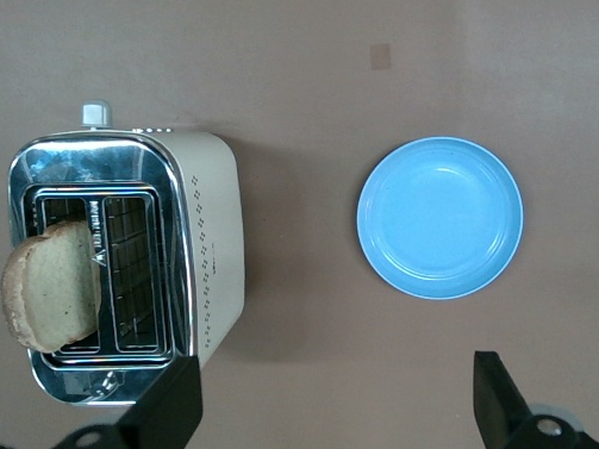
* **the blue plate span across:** 197 mm.
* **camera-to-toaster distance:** 388 mm.
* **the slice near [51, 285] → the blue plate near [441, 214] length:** 400 mm.
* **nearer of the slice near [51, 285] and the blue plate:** The slice.
